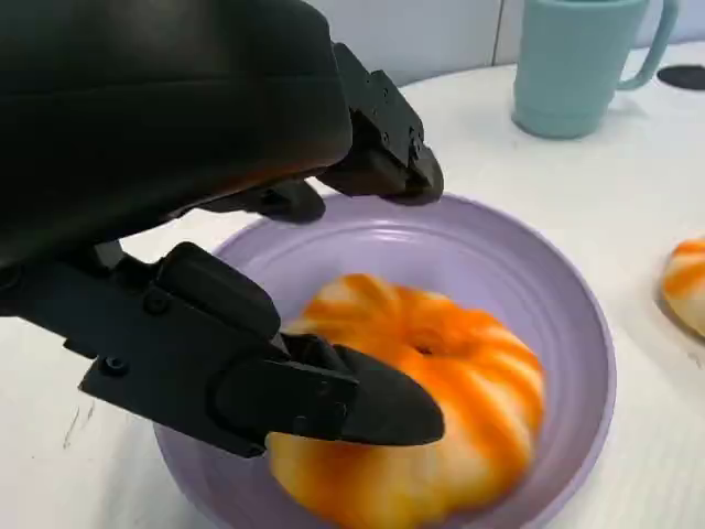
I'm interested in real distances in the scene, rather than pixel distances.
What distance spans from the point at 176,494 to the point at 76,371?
0.092 metres

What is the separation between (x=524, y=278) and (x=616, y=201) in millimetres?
102

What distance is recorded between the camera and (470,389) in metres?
0.149

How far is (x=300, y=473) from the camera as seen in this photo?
139 millimetres

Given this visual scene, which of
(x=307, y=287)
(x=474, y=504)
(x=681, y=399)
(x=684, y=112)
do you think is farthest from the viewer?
(x=684, y=112)

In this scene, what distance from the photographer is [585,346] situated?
178 mm

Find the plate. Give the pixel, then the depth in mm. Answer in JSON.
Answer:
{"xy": [551, 287], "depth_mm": 202}

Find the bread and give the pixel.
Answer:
(463, 376)

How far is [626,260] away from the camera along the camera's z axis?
9.18 inches

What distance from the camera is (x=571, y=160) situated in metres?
0.297

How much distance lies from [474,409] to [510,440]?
15 mm

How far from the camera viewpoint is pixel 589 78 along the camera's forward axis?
28.1 centimetres

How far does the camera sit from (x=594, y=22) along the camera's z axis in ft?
0.838

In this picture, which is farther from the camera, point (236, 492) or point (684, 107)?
point (684, 107)

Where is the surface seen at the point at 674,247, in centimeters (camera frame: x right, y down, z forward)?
(17.3, -1.0, 23.5)

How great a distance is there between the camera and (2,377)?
0.221m

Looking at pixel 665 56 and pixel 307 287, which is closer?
pixel 307 287

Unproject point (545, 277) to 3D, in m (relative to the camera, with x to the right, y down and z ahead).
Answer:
(0.089, 0.005, 0.205)

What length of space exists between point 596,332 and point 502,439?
0.066 metres
